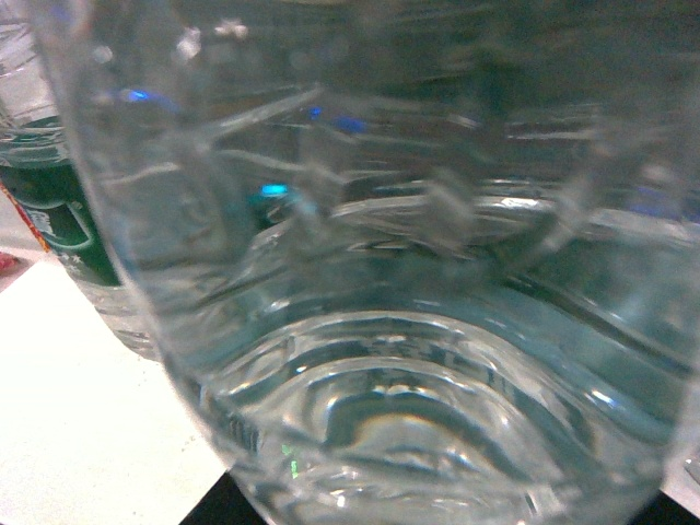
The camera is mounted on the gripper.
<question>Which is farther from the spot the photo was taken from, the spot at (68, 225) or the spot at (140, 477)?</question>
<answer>The spot at (140, 477).</answer>
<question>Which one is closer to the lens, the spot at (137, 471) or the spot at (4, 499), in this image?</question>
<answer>The spot at (137, 471).</answer>
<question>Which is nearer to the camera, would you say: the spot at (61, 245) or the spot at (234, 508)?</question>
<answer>The spot at (234, 508).</answer>
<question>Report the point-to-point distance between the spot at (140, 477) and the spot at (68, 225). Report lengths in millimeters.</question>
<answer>Roughly 127 millimetres.</answer>
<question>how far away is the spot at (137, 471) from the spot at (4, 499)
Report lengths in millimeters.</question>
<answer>Roughly 109 millimetres.</answer>
